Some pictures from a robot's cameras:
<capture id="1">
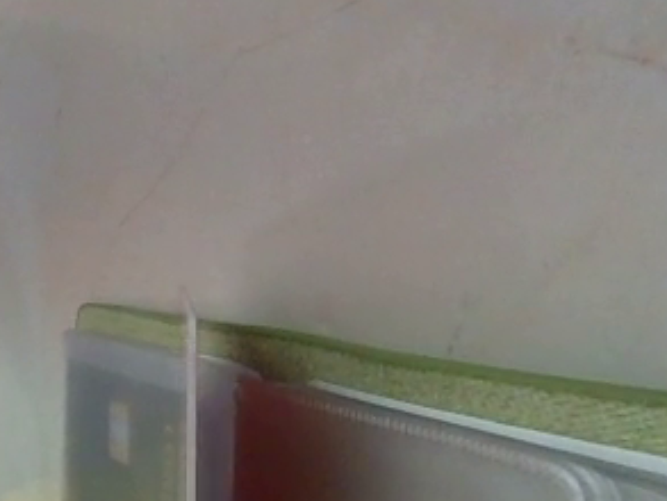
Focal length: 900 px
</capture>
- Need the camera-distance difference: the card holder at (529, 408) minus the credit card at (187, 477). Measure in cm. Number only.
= -3.9
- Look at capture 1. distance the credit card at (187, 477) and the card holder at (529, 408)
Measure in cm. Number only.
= 5.9
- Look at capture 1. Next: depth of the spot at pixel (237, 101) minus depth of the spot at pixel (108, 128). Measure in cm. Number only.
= -4.1
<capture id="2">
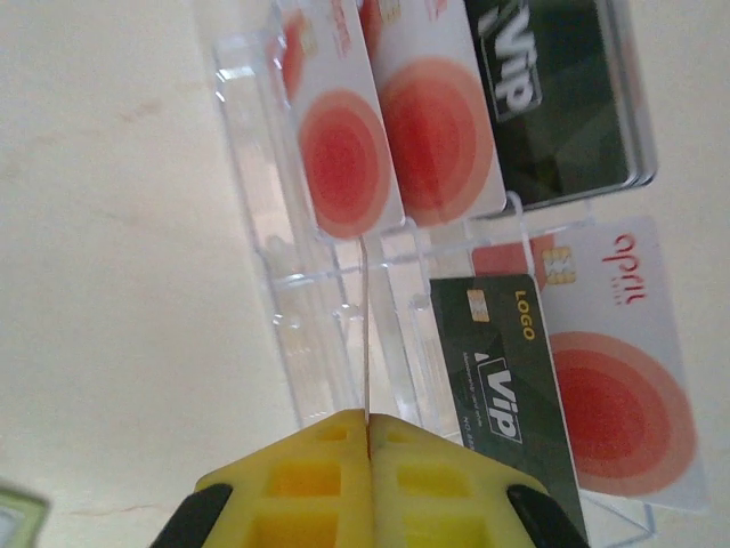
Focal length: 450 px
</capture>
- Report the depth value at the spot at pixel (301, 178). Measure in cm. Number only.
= 20.8
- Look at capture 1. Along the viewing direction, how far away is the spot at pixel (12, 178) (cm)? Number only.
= 23.5
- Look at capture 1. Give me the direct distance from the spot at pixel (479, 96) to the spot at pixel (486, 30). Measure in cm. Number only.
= 0.7
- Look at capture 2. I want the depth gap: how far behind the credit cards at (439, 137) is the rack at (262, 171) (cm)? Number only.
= 6.1
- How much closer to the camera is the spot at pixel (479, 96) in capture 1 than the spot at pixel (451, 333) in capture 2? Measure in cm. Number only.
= 6.6
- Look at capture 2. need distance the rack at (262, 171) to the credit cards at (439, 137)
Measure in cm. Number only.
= 9.3
